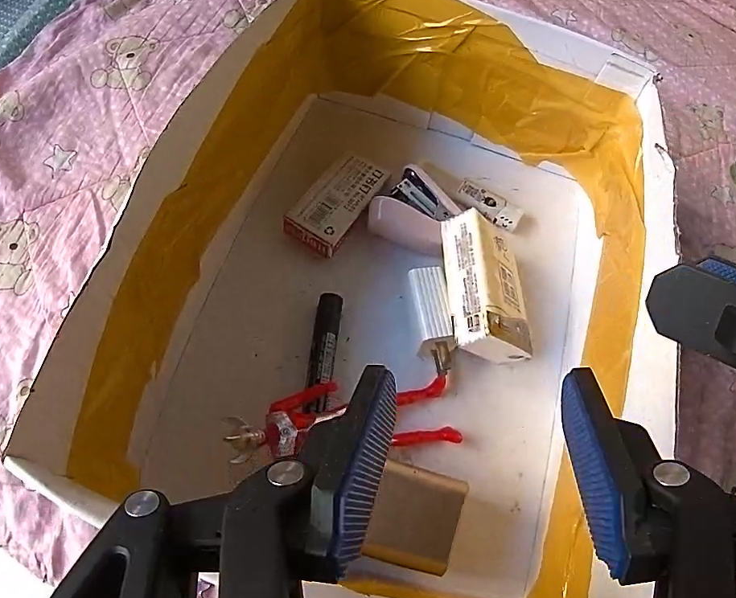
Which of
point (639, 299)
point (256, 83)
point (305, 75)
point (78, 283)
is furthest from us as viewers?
point (305, 75)

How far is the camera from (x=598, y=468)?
0.081 meters

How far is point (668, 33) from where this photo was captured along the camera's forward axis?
0.459 metres

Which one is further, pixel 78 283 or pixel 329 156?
pixel 329 156

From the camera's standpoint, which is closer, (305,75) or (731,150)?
(305,75)

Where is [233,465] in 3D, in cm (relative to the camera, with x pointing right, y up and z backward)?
(-7.5, -8.9, -24.9)

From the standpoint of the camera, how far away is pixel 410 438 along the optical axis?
254 millimetres

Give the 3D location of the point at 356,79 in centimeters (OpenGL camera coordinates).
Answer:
(-1.3, 15.6, -33.1)

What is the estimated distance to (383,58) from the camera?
0.306m

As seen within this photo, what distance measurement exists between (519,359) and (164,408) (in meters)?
0.210

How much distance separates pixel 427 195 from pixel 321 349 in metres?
0.116

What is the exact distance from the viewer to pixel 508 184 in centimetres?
34.1

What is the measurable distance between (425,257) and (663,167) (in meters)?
0.154

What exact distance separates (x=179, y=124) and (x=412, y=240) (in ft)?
0.510

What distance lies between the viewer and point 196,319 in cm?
28.2

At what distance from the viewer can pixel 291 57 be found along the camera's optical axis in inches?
11.17

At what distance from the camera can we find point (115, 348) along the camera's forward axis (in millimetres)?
201

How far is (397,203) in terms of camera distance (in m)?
0.296

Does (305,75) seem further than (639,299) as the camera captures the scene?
Yes

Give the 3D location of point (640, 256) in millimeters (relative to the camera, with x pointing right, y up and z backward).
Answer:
(131, 19, -212)

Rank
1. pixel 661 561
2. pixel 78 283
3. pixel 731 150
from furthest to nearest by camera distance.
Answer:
pixel 731 150
pixel 78 283
pixel 661 561

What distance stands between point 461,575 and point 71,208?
0.342 meters

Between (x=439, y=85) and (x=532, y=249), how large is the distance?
5.13 inches
